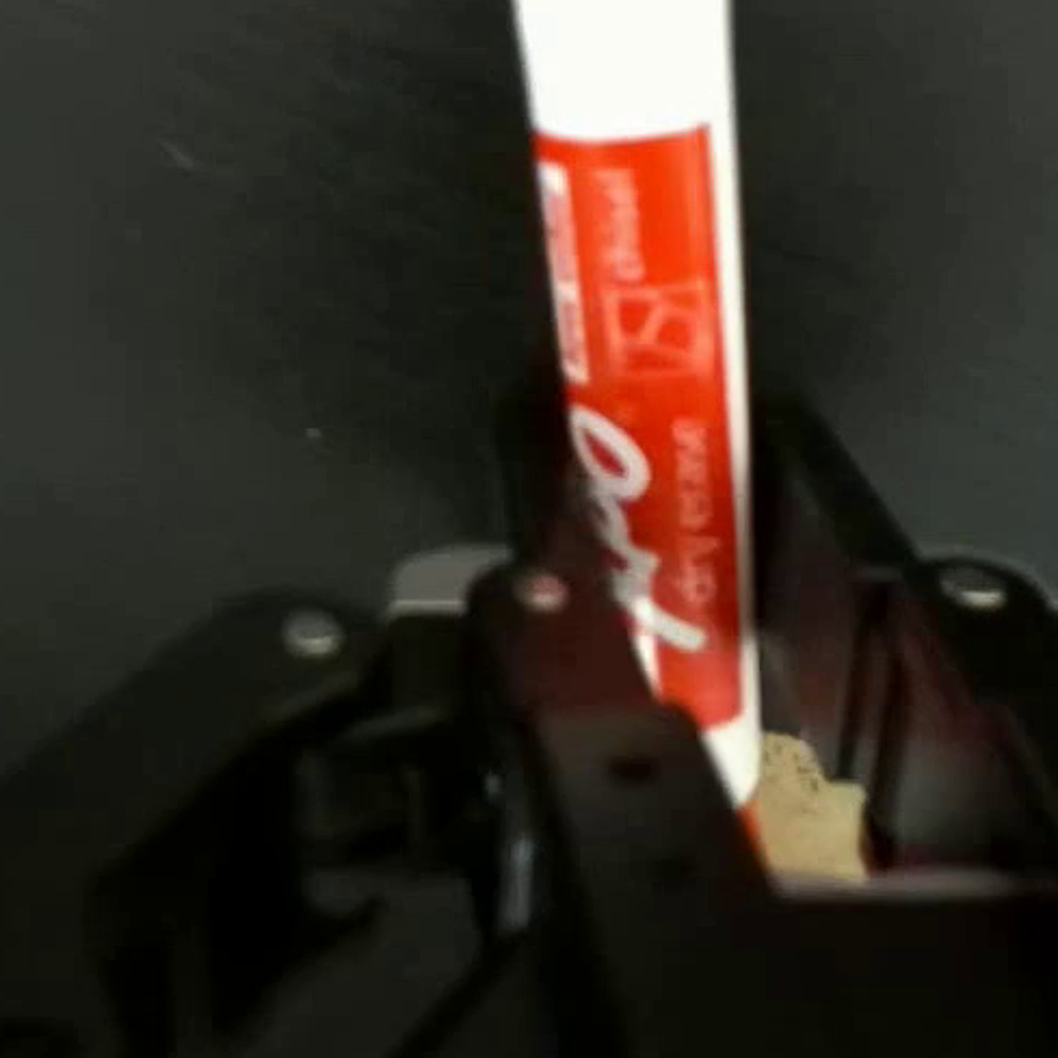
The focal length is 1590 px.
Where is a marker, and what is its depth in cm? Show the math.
Position in the image: (643, 278)
Endpoints: (563, 372), (745, 364)
Size in pixels = sqrt((745 - 563)^2 + (372 - 364)^2) = 182 px
Actual size ≈ 1.7 cm
Distance from the camera = focal length * actual size / size in pixels = 1590 * 1.7 / 182 = 14.9 cm
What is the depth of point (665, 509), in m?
0.153
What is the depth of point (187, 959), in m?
0.102
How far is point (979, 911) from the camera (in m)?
0.094
